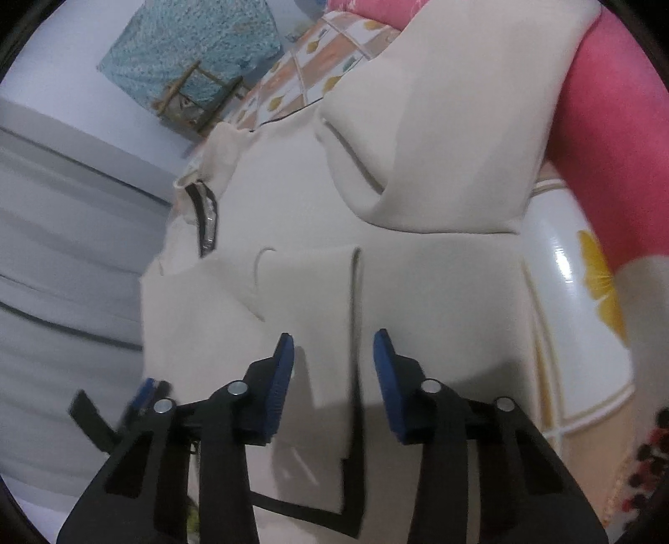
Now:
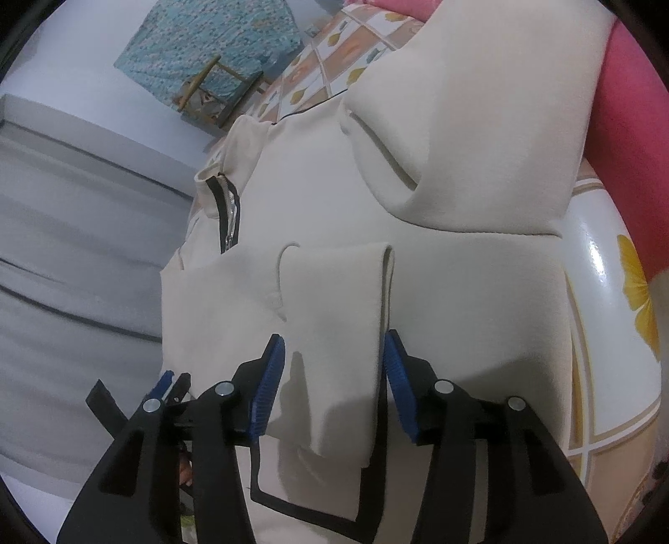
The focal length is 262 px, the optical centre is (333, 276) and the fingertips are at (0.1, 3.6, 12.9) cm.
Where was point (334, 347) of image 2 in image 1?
[310, 345]
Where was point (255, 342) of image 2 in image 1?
[234, 345]
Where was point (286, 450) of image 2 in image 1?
[279, 449]
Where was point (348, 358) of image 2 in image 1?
[325, 355]
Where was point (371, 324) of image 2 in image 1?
[343, 323]
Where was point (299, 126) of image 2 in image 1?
[276, 133]
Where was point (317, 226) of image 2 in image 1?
[291, 230]
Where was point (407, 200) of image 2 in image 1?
[374, 204]
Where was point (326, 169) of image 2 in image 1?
[301, 175]
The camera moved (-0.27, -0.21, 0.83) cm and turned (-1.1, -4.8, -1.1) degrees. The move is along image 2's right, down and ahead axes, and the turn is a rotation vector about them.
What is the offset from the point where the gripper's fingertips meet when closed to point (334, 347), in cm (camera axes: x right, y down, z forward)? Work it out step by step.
In image 1: (310, 345)
Lens distortion: small
Without the rotation = (310, 345) rotated by (1.1, 4.8, 1.1) degrees = (331, 339)
Shift in y = 339 − 347 = -8 px, too small to triangulate
Estimated depth ≈ 12.6 cm
Right of the camera = (x − centre x) × depth / focal length = (334 − 333) × 12.6 / 262 = 0.0 cm
Down from the camera = (y − centre y) × depth / focal length = (347 − 276) × 12.6 / 262 = 3.4 cm
From the fingertips = (right, down, depth) − fingertips = (0.0, 3.4, 12.6) − (0.1, 3.6, 12.9) = (-0.1, -0.2, -0.3) cm
Between the fingers? yes
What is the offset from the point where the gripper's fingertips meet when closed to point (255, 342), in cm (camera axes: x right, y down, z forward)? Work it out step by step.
In image 1: (234, 345)
Lens distortion: small
Without the rotation = (234, 345) rotated by (1.1, 4.8, 1.1) degrees = (258, 336)
Shift in y = 336 − 342 = -6 px, too small to triangulate
Estimated depth ≈ 19.0 cm
Right of the camera ≈ -5.9 cm
Down from the camera ≈ 5.1 cm
From the fingertips = (right, down, depth) − fingertips = (-5.9, 5.1, 19.0) − (0.1, 3.6, 12.9) = (-6.0, 1.5, 6.1) cm
Between the fingers? no
